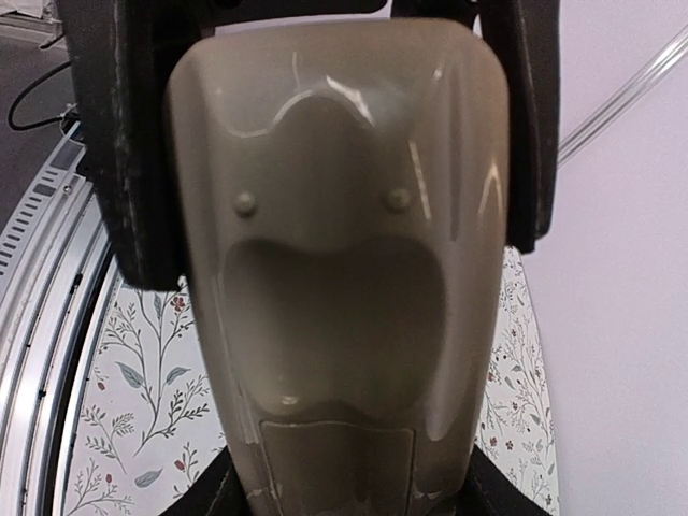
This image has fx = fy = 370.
From where the camera stands, is point [125, 57] or point [506, 421] closer? point [125, 57]
In the actual world, point [625, 399] is how far from point [167, 305]? I need it in metres. Leave out the unit. 0.679
Quick one: depth of point [625, 399]? I need it in metres. Leave out the unit. 0.449
What's the z-distance of point [58, 209] from the camera? I need it in metres. Leave out the unit. 0.330
Estimate how far from the lens point [167, 305] is. I need it in metres. Leave out the unit. 0.353
I need to know: is point [317, 353] over 0.03 meters from the camera? Yes or no? yes
Estimate how far from the lens point [574, 19] is. I need it in metres. Leave out the unit. 0.461
